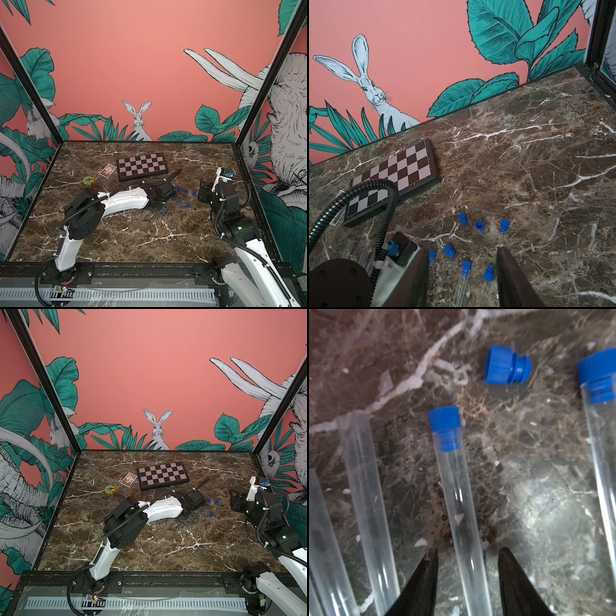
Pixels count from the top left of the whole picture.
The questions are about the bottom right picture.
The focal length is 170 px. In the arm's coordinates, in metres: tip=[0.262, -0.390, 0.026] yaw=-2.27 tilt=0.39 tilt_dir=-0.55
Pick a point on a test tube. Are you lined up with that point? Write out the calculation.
Test tube: pixel (460, 511)
Where the gripper would land: (466, 545)
Gap right in the image: about -0.004 m
Gap up in the image: about 0.020 m
Image right, in the arm's axes = (cos(yaw), sin(yaw)) = (cos(-2.27), sin(-2.27)) = (-0.644, -0.765)
Image up, in the arm's axes = (-sin(yaw), cos(yaw)) = (0.765, -0.644)
Move = gap right * image right + gap up * image up = -0.004 * (-0.644, -0.765) + 0.020 * (0.765, -0.644) = (0.018, -0.010) m
New position = tip + move = (0.262, -0.390) + (0.018, -0.010) = (0.280, -0.400) m
Length of the move = sqrt(0.018^2 + (-0.010)^2) = 0.021 m
Lined up (within 0.02 m)? 0.021 >= 0.02, so no
